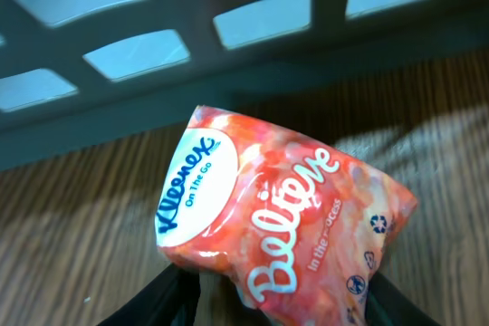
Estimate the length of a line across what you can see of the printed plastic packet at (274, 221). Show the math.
Physical span ≈ 5.8 cm
Edge pixels: (166, 174), (377, 266)
Span in the image = √((377 - 166)² + (266 - 174)²) = 230 px
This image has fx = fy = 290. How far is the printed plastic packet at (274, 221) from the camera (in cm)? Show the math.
Depth = focal length × physical span / span in the image = 290 × 5.8 / 230 = 7.3 cm
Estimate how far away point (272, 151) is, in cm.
7.5
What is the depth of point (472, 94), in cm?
12.2
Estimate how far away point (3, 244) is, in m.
0.126
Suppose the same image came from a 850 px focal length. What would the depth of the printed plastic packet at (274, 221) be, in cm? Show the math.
Depth = focal length × physical span / span in the image = 850 × 5.8 / 230 = 21.4 cm
